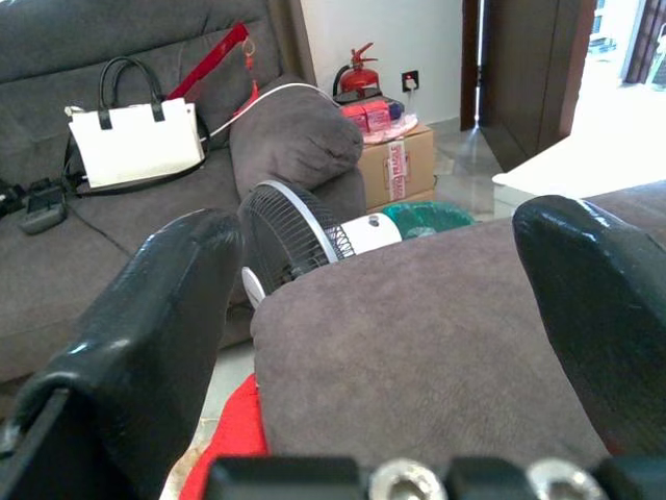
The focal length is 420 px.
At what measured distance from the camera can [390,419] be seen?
13.84 inches

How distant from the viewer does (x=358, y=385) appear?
1.199ft

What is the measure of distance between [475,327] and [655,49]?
2.371 m

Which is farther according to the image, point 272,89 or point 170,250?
point 272,89

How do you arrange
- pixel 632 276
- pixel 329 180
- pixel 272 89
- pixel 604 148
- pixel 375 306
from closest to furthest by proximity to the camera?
pixel 632 276
pixel 375 306
pixel 329 180
pixel 604 148
pixel 272 89

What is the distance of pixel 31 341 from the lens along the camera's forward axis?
870 millimetres

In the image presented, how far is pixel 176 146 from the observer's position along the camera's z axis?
108.1 centimetres

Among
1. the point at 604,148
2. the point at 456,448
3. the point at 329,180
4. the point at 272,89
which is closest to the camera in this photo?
the point at 456,448

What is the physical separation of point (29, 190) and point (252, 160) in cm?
68.4

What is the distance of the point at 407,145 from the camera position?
1.118 metres

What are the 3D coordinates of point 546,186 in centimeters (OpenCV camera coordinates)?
(49.0, -12.8, 93.1)

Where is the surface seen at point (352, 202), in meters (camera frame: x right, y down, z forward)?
(0.051, -0.090, 0.904)

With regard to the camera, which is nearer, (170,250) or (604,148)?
(170,250)

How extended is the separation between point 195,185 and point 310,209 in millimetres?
490

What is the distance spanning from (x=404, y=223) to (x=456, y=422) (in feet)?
2.558

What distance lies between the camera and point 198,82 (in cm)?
111.7

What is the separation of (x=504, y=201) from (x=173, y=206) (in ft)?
2.524

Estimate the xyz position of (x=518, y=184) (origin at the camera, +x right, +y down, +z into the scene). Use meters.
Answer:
(0.439, -0.137, 0.959)

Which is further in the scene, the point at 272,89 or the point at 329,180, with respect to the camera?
the point at 272,89

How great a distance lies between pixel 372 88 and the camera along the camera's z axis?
1.548 metres

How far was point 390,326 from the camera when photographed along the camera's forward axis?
0.391 metres

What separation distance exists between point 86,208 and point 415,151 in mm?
830

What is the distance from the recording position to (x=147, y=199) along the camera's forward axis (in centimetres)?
97.5
